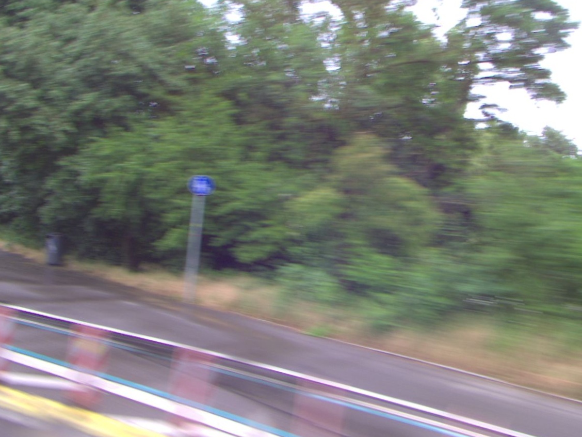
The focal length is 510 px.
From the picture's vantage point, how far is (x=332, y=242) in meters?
12.2

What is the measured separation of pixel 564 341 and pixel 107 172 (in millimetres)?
11664

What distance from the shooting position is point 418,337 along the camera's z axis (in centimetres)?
804

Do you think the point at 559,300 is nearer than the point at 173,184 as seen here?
Yes

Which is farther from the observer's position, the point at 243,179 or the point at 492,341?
the point at 243,179

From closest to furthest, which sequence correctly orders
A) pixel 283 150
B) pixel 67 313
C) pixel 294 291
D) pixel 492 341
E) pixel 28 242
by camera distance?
1. pixel 492 341
2. pixel 67 313
3. pixel 294 291
4. pixel 283 150
5. pixel 28 242

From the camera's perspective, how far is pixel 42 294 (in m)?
10.7

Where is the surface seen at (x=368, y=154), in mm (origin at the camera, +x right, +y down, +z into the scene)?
(1501, -1176, 9846)

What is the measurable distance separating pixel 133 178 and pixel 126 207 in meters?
1.34

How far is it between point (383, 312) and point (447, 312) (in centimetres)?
125

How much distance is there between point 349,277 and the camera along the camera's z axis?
401 inches

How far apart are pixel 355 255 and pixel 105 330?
5.10 m

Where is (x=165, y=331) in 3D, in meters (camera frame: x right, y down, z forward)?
(-1.99, 1.74, 8.33)

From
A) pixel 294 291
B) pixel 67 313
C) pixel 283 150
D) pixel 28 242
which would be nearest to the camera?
pixel 67 313

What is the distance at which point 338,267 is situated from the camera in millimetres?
10503

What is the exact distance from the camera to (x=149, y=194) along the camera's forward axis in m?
12.4

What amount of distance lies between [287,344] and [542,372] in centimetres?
395

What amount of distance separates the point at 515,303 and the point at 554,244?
165 cm

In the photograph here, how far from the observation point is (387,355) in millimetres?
7972

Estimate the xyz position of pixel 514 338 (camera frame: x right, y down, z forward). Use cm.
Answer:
(333, 171, 715)

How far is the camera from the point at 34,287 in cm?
1158

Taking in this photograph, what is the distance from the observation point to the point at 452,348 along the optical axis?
7.57m

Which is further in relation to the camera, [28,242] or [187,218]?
[28,242]
